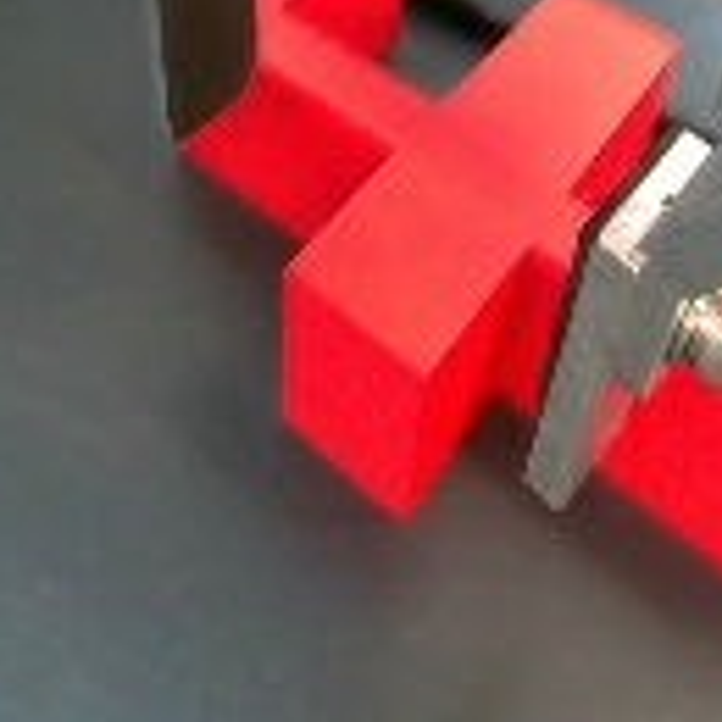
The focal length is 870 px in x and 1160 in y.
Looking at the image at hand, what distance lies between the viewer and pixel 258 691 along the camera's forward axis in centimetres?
14.3

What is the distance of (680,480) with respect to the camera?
0.16 m

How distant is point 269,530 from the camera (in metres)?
0.16

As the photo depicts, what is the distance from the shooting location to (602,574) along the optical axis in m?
0.16

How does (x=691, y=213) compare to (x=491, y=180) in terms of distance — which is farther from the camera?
(x=491, y=180)

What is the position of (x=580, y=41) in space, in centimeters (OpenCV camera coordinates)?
(4.8, -5.3, 19.9)

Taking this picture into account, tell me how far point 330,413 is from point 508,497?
3.7cm

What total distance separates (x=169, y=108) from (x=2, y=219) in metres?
0.06

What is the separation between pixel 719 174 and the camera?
0.339 ft

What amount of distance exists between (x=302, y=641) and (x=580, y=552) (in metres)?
0.05

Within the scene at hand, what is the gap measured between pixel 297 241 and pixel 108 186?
4.7 centimetres

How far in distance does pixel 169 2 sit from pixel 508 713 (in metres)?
0.11

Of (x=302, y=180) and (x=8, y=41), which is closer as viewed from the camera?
(x=302, y=180)

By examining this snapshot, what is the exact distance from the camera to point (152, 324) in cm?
18.4

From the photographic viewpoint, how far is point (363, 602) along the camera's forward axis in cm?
15.4

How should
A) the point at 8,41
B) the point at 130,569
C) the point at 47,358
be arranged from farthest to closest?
the point at 8,41 → the point at 47,358 → the point at 130,569

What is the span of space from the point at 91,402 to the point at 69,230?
40 mm

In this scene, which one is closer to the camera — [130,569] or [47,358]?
[130,569]

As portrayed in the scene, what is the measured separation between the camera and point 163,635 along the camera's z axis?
0.15 meters

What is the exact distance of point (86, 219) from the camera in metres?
0.20

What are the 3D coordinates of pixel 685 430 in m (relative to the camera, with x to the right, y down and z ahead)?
(0.057, 0.009, 0.157)

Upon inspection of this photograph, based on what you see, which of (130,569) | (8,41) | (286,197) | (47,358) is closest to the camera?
(130,569)

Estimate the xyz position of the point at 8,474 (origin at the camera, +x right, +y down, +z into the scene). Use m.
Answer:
(-0.067, 0.016, 0.161)
